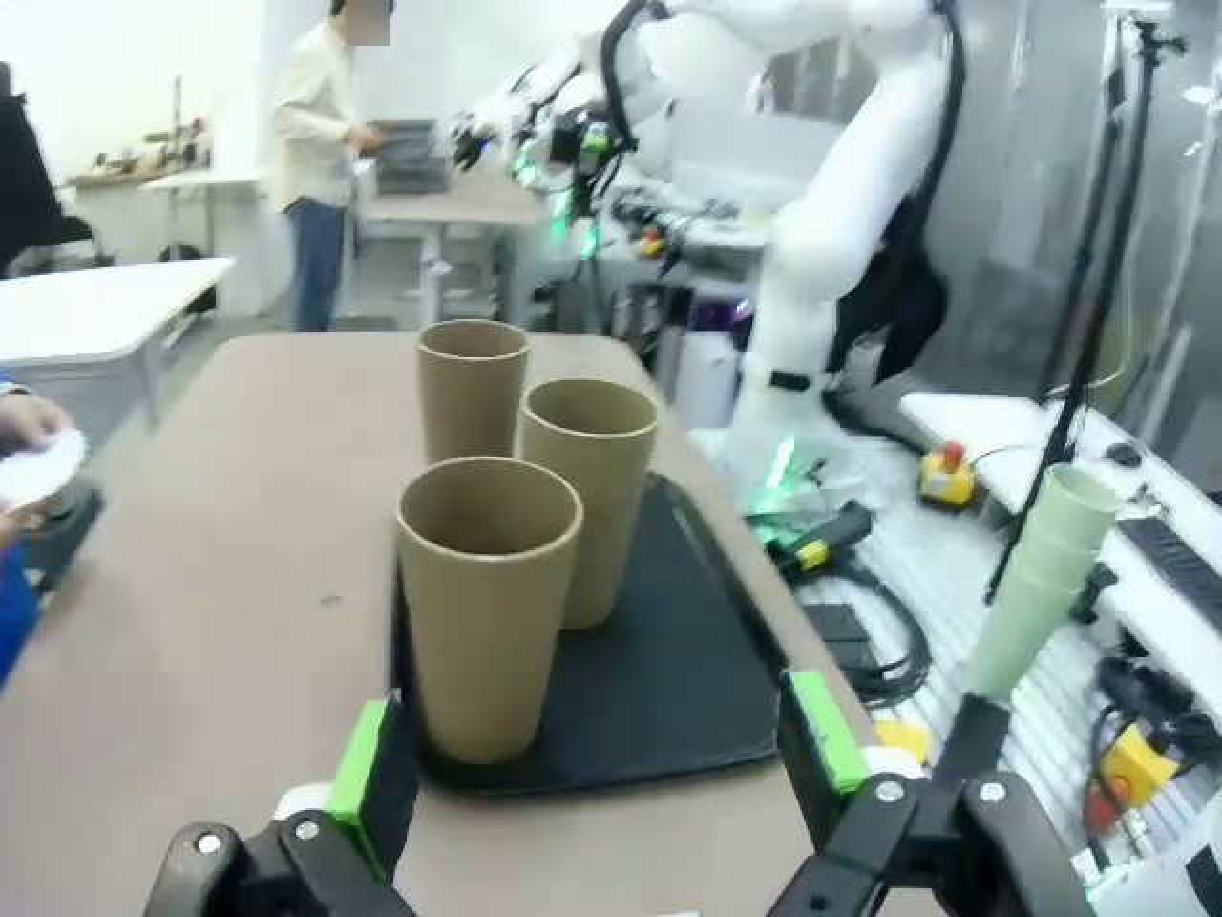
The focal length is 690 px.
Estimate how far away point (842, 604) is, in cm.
74.4
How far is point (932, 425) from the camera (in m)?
1.088
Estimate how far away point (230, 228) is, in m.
3.295
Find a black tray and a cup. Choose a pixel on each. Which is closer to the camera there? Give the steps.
Black tray: at (663, 692), depth ≈ 42.9 cm
Cup: at (489, 526), depth ≈ 35.8 cm
Depths: 35.8 < 42.9
Closer: cup
